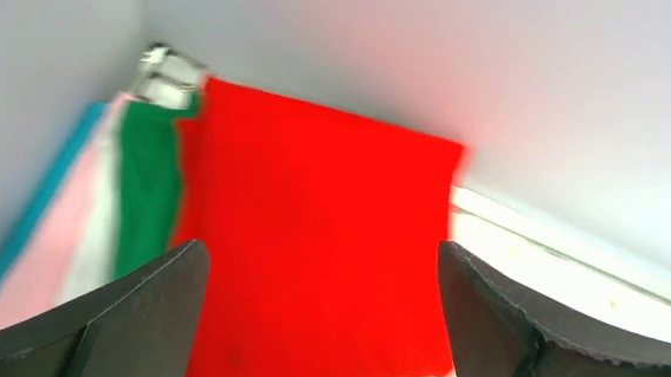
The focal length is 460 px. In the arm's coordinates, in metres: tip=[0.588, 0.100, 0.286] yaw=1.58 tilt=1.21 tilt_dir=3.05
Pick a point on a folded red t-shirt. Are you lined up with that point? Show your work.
Folded red t-shirt: pixel (314, 241)
Where the gripper would land, going straight down: (259, 300)
Offset right in the picture ≈ 0.040 m
Offset up in the picture ≈ 0.046 m
Picture right, in the arm's axes = (cos(yaw), sin(yaw)) = (cos(1.58), sin(1.58)) = (-0.009, 1.000)
Picture up, in the arm's axes = (-sin(yaw), cos(yaw)) = (-1.000, -0.009)
Move = offset right × picture right + offset up × picture up = 0.040 × (-0.009, 1.000) + 0.046 × (-1.000, -0.009) = (-0.046, 0.040) m
New position = tip + move = (0.588, 0.100) + (-0.046, 0.040) = (0.542, 0.140) m
Length of the move = √((-0.046)² + 0.040²) = 0.061 m
Lined up (within 0.02 m)? 0.061 ≥ 0.02, so no
